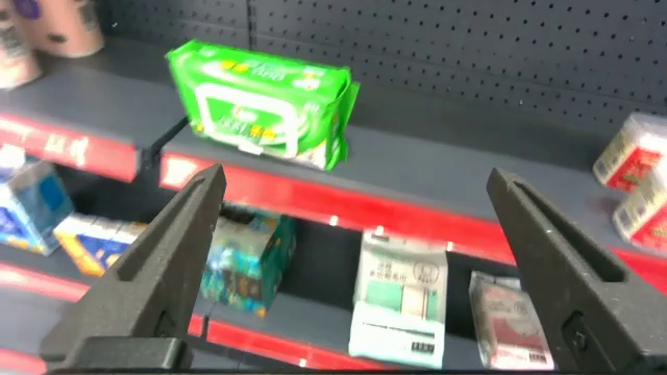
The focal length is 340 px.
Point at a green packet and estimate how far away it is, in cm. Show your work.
Pixel: (269, 103)
Endpoints: (177, 89), (347, 121)
Size in the image = √((347 - 177)² + (121 - 89)²) = 173 px
Actual size ≈ 18.7 cm
Depth = focal length × actual size / size in the image = 340 × 18.7 / 173 = 36.8 cm
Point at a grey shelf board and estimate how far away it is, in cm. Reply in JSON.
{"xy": [102, 95], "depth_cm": 45.0}
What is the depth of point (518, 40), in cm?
51.5
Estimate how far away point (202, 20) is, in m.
0.575
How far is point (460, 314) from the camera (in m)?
0.720
